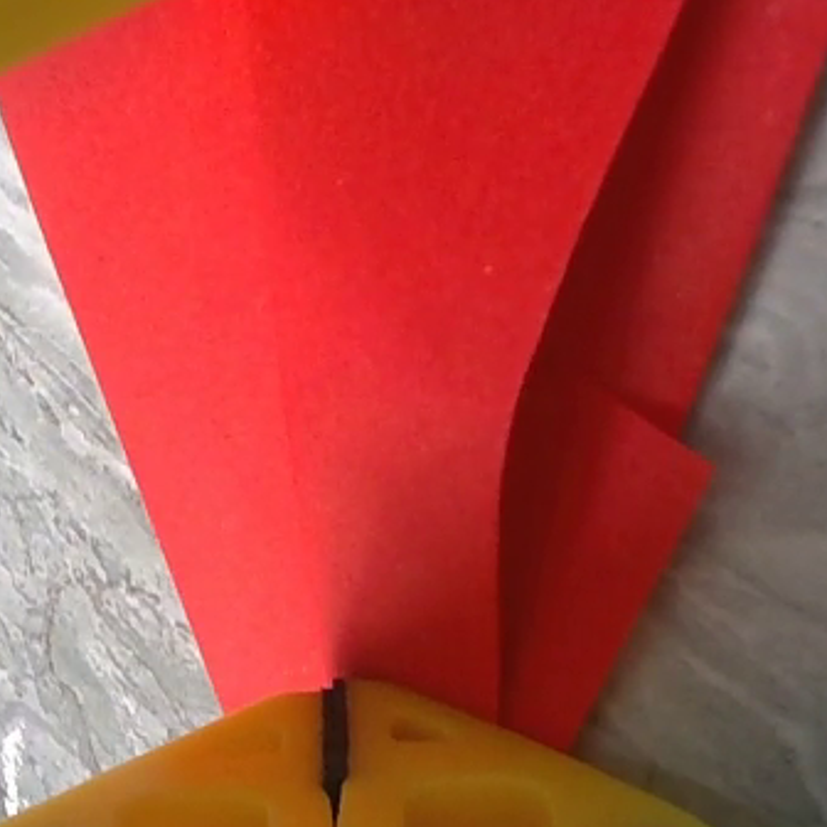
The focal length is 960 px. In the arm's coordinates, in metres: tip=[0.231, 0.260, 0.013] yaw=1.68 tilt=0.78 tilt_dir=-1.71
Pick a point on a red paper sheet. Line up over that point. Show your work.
Red paper sheet: at (675, 222)
Where the gripper would land: (358, 722)
Offset right in the image ~ 0.029 m
Offset up in the image ~ 0.051 m
Image right, in the arm's axes = (cos(yaw), sin(yaw)) = (cos(1.68), sin(1.68)) = (-0.109, 0.994)
Image up, in the arm's axes = (-sin(yaw), cos(yaw)) = (-0.994, -0.109)
Move = offset right * image right + offset up * image up = 0.029 * (-0.109, 0.994) + 0.051 * (-0.994, -0.109) = (-0.054, 0.023) m
Target = tip + move = (0.231, 0.260) + (-0.054, 0.023) = (0.177, 0.283) m
Distance to move = sqrt((-0.054)**2 + 0.023**2) = 0.059 m
Lined up to begin with (within 0.02 m)? 0.059 >= 0.02, so no
